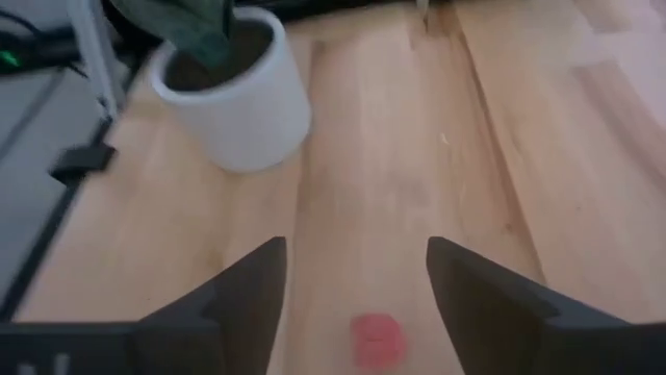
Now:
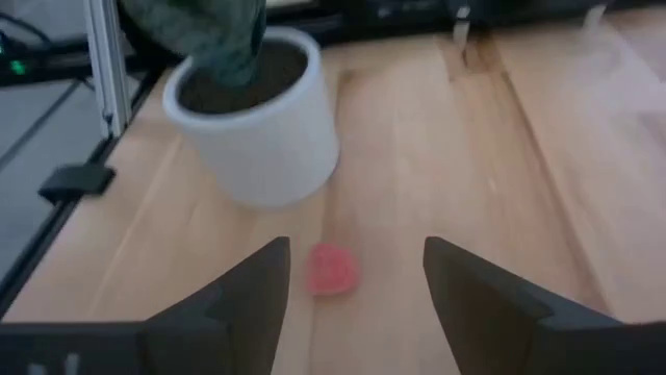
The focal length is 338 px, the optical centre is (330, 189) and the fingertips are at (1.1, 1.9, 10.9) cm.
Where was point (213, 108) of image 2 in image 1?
[196, 85]
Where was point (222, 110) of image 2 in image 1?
[203, 87]
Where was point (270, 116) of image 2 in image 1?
[245, 89]
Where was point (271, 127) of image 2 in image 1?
[246, 100]
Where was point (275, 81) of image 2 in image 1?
[247, 58]
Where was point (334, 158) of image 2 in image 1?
[307, 124]
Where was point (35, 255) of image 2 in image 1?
[51, 241]
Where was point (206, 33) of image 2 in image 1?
[180, 19]
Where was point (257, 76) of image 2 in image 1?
[232, 54]
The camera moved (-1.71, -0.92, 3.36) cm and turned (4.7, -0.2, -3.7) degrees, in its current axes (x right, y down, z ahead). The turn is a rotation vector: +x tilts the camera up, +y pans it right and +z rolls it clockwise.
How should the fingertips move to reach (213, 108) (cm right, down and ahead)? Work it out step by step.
Same point in image 1: (196, 85)
Lens distortion: small
Without the rotation = (196, 85) rotated by (-4.7, 0.2, 3.7) degrees = (206, 107)
Shift in x = 206 - 213 = -7 px, too small to triangulate
Depth ~ 19.0 cm
Right of the camera = (x - centre x) * depth / focal length = (213 - 330) * 19.0 / 338 = -6.6 cm
Down from the camera = (y - centre y) * depth / focal length = (108 - 189) * 19.0 / 338 = -4.6 cm
Offset = (right, down, depth) - fingertips = (-6.6, -4.6, 19.0) - (1.1, 1.9, 10.9) = (-7.7, -6.5, 8.1) cm
Between the fingers? no
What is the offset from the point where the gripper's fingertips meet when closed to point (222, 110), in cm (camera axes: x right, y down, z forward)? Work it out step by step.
Same point in image 1: (203, 87)
Lens distortion: small
Without the rotation = (203, 87) rotated by (-4.7, 0.2, 3.7) degrees = (213, 109)
Shift in x = 213 - 222 = -9 px, too small to triangulate
Depth ~ 18.8 cm
Right of the camera = (x - centre x) * depth / focal length = (222 - 330) * 18.8 / 338 = -6.0 cm
Down from the camera = (y - centre y) * depth / focal length = (110 - 189) * 18.8 / 338 = -4.4 cm
Offset = (right, down, depth) - fingertips = (-6.0, -4.4, 18.8) - (1.1, 1.9, 10.9) = (-7.1, -6.3, 7.9) cm
Between the fingers? no
